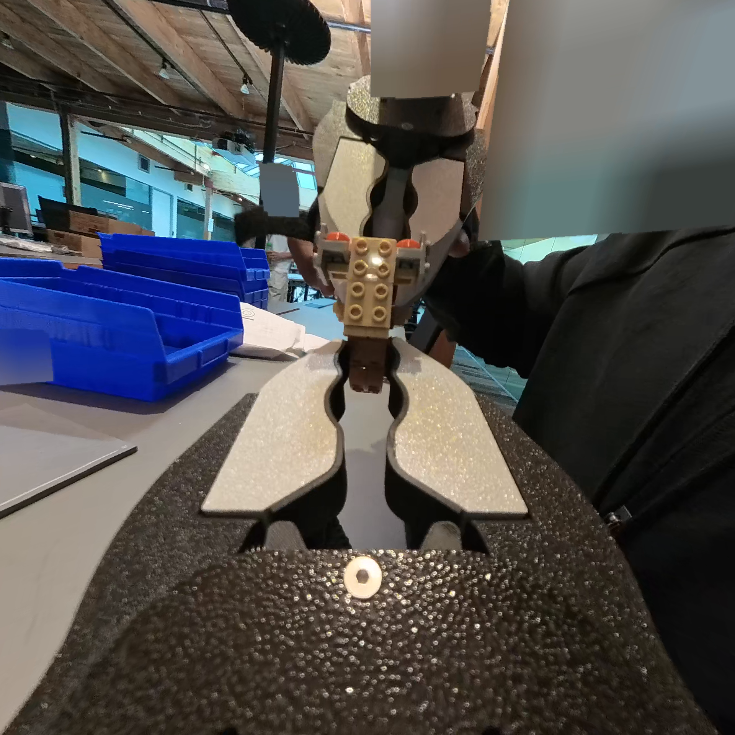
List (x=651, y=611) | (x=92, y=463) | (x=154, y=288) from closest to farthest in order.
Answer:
(x=651, y=611) < (x=92, y=463) < (x=154, y=288)

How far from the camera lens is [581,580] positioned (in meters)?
0.05

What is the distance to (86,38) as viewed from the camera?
389.5cm

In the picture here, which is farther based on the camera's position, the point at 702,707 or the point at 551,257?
the point at 551,257

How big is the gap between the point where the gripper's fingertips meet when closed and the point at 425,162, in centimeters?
11.5

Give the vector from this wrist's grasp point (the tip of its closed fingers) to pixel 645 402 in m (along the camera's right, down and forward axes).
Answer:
(0.176, 0.033, 0.051)

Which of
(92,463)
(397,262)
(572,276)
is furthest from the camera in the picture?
(572,276)

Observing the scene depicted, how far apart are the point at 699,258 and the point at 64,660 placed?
1.087 feet

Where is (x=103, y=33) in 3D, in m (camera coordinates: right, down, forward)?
(-3.508, -4.427, 4.092)

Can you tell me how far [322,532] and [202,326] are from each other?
16.19 inches

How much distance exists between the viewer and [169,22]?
3.69m

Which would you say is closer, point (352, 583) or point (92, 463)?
point (352, 583)

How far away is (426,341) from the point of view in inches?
38.14

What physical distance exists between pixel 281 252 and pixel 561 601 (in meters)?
1.65

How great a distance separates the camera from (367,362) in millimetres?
121

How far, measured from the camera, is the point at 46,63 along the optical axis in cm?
490.4

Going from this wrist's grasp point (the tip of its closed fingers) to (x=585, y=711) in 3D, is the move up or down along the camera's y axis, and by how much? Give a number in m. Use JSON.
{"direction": "down", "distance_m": 0.052}

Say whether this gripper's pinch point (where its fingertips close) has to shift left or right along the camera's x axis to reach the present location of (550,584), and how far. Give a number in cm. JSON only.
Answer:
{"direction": "right", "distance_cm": 3.1}

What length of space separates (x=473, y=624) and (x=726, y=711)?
5.84 inches

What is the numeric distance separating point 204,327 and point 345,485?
497 mm

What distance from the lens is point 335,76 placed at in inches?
155.97

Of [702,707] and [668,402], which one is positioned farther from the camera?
[668,402]

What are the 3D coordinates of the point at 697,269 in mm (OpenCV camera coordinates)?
(219, -65, 204)

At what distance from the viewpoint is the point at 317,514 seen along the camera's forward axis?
71mm

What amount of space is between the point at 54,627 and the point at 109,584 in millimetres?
148

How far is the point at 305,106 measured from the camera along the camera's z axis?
486.6 cm

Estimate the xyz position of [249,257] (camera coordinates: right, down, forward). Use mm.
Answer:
(-316, -292, 822)
